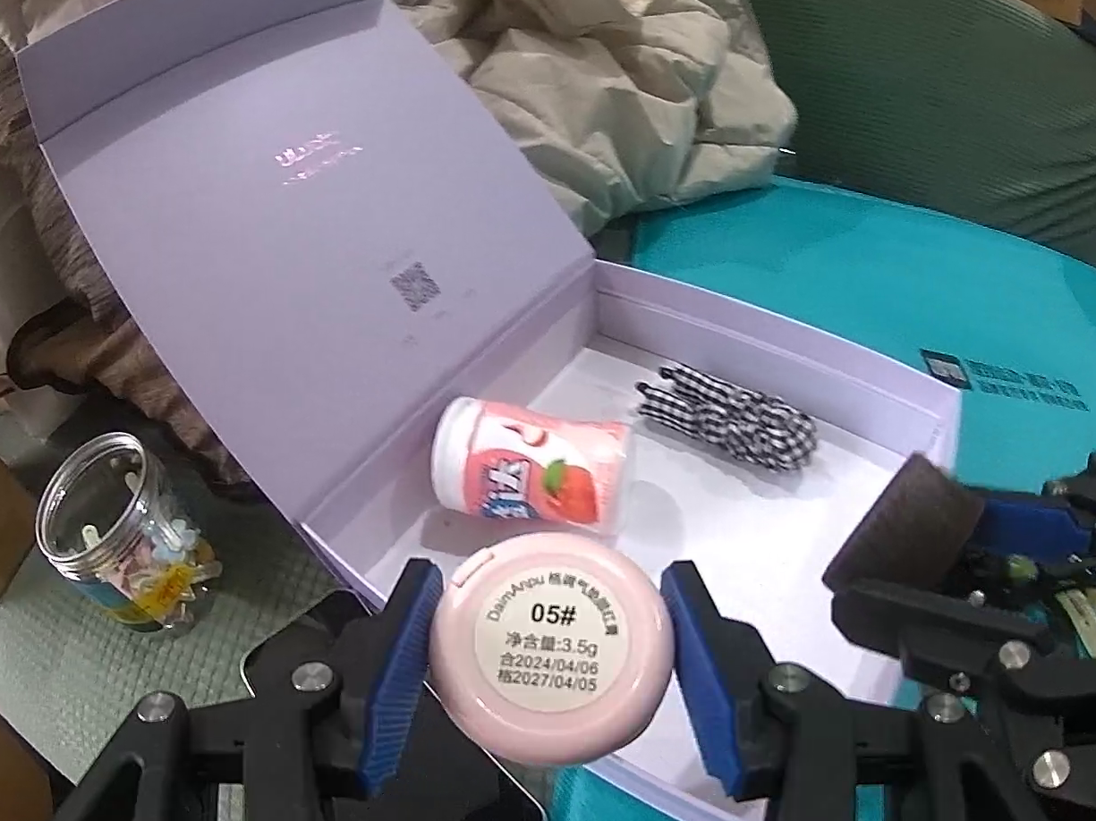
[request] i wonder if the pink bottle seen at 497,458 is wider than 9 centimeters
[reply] no
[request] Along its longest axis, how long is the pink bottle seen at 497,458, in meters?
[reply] 0.083 meters
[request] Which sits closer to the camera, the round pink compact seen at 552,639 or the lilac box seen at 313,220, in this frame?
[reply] the round pink compact
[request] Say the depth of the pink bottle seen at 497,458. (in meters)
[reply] 0.229 meters
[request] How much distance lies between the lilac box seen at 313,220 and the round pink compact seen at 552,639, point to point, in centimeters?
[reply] 21.0 centimeters
